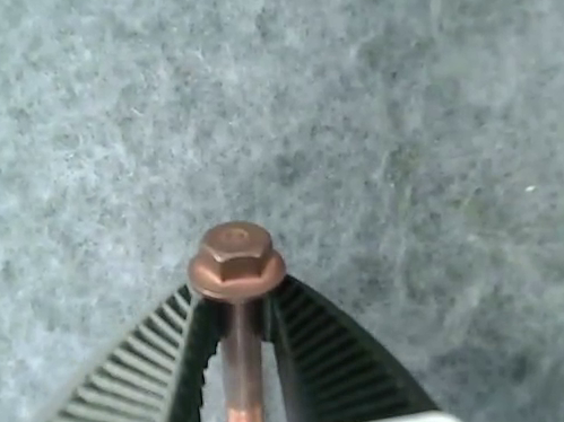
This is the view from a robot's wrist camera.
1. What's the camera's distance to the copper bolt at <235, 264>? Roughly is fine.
4 inches.
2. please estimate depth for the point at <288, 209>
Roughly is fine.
5 inches.
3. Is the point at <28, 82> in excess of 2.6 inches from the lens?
Yes.
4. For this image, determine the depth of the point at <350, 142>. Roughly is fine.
5 inches.
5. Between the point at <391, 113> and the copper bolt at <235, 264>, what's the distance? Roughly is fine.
2 inches.
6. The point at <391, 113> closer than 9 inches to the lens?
Yes.
